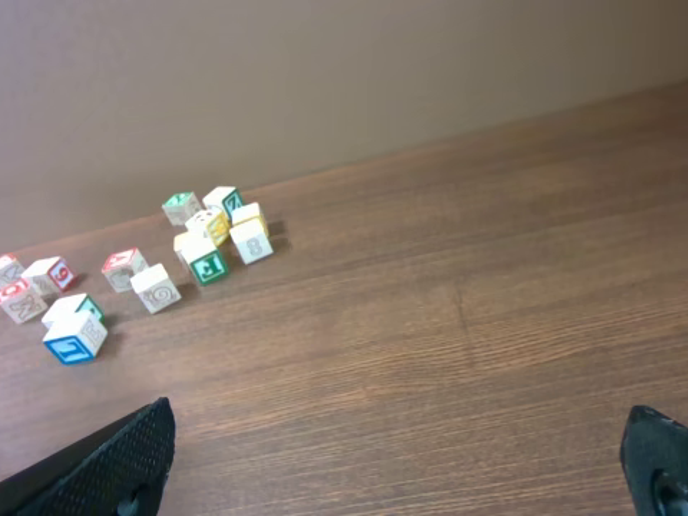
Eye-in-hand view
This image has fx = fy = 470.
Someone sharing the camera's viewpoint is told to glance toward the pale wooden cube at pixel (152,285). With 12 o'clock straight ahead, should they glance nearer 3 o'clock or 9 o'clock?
9 o'clock

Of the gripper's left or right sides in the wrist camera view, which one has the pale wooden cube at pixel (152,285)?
Left

